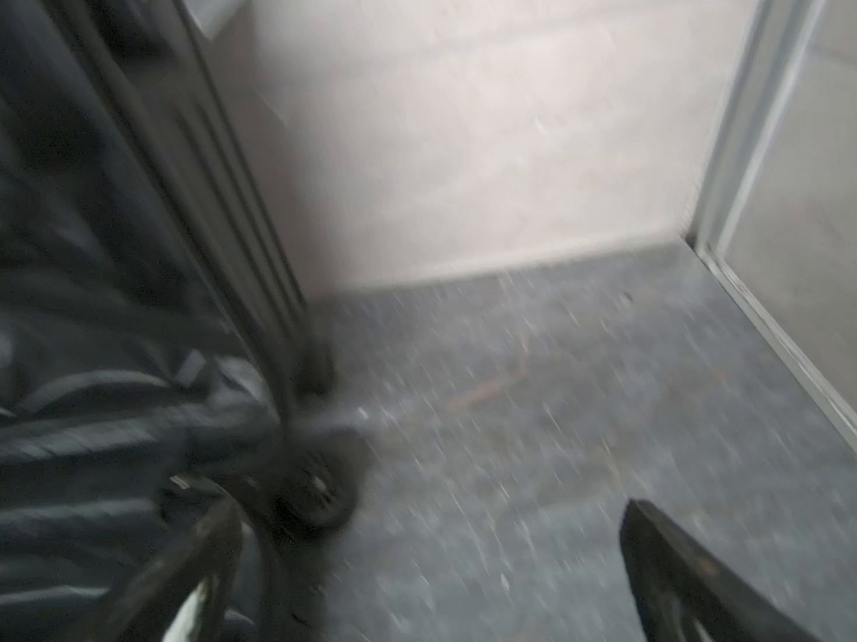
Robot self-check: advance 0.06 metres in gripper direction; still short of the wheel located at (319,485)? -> yep
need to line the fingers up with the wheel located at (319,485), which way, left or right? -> left
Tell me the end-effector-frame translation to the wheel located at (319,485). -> left by 0.090 metres / down by 0.159 metres / forward by 0.135 metres
